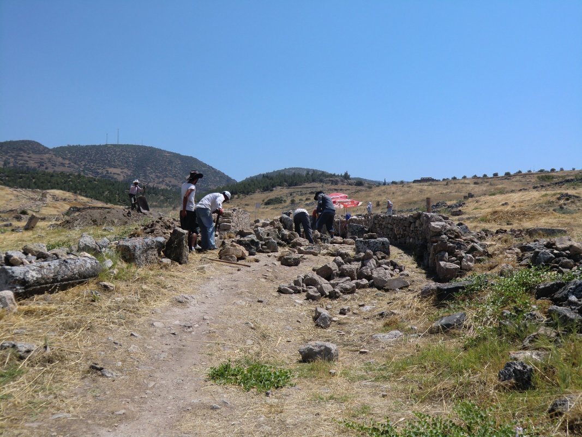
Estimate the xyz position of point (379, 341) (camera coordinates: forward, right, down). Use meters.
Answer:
(5.59, 1.06, 1.48)

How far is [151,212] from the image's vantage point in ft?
69.0

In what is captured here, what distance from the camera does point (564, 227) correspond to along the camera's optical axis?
48.2 ft

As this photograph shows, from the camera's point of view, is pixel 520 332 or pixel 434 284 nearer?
pixel 520 332

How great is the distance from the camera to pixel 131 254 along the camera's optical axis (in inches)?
285

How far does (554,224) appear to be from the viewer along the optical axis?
16.0 meters

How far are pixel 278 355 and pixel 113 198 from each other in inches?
1923

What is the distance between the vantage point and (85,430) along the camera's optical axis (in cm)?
318

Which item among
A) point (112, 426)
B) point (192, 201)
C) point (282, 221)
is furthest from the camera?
point (282, 221)

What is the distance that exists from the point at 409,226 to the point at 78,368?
11.4 meters

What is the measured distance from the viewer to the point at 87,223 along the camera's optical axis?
17.0 meters

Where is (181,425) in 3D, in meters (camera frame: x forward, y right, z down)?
(3.37, -0.80, 1.50)

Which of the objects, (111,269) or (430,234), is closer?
(111,269)

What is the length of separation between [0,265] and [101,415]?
3201 mm

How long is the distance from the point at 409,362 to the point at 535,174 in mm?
54262

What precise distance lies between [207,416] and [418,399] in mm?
1666

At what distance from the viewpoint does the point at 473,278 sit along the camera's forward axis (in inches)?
256

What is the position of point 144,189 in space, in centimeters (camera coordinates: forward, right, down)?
(1964, -621, -121)

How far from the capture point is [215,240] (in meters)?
12.0

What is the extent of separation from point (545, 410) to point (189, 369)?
10.0ft

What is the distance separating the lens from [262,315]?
664 centimetres

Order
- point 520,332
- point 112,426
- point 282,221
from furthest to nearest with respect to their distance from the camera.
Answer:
point 282,221, point 520,332, point 112,426

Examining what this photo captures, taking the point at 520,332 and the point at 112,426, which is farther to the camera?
the point at 520,332
